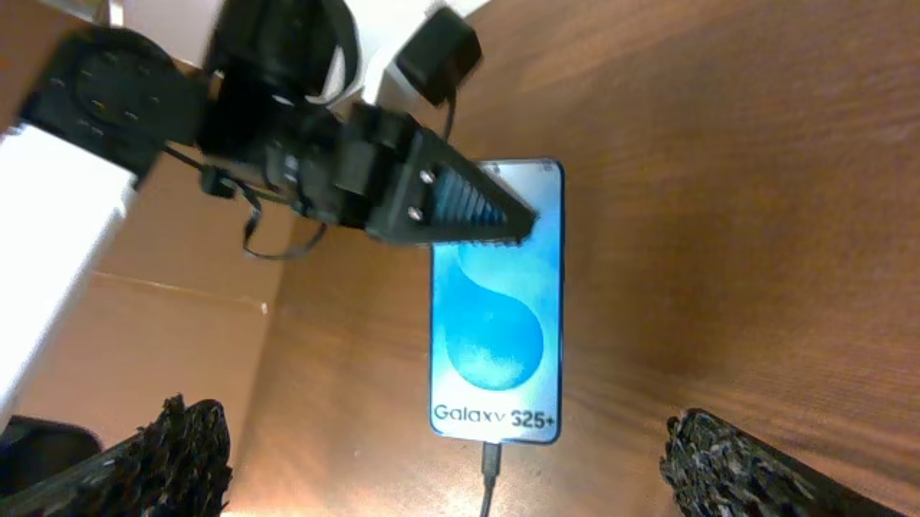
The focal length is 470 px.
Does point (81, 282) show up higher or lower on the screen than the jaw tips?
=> higher
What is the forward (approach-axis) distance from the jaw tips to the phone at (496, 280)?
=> approx. 0.160 metres
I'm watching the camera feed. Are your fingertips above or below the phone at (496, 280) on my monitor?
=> below
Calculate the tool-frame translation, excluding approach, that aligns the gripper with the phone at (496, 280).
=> 0.022 metres to the right, then 0.049 metres down
